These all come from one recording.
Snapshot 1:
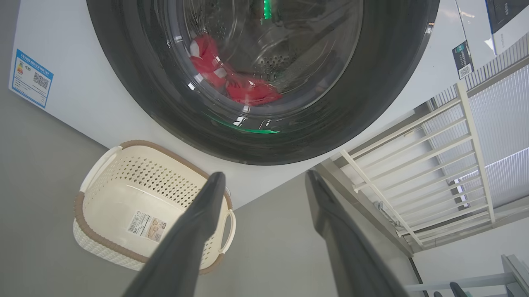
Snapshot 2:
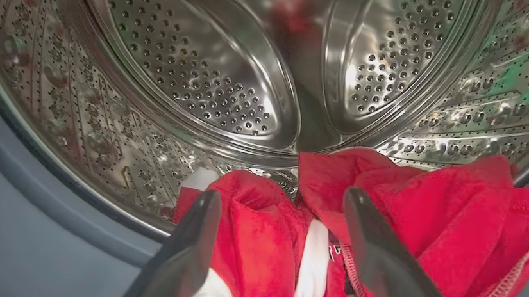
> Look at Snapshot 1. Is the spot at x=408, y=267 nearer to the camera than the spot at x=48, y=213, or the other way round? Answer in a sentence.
Looking at the spot at x=48, y=213 and the spot at x=408, y=267, the camera sits closer to the spot at x=48, y=213.
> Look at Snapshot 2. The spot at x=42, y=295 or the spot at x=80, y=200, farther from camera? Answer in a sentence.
Between the spot at x=80, y=200 and the spot at x=42, y=295, the one that lies farther from the camera is the spot at x=80, y=200.
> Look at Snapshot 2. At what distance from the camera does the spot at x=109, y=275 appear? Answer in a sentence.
By my estimate, the spot at x=109, y=275 is 18.2 cm from the camera.
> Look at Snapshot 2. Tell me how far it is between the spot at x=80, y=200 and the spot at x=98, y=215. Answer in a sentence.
From the spot at x=80, y=200 to the spot at x=98, y=215 it is 1.6 cm.
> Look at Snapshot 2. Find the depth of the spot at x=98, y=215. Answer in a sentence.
The image puts the spot at x=98, y=215 at a depth of 21.1 cm.
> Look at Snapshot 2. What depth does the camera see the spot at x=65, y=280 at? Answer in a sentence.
Looking through the camera, the spot at x=65, y=280 is about 16.4 cm away.
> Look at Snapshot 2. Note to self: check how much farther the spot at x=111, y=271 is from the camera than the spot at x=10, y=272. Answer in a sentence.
The difference in camera distance, the spot at x=111, y=271 minus the spot at x=10, y=272, is 3.9 cm.
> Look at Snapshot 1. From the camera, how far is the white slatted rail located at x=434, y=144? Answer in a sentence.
By my estimate, the white slatted rail located at x=434, y=144 is 145.0 cm from the camera.
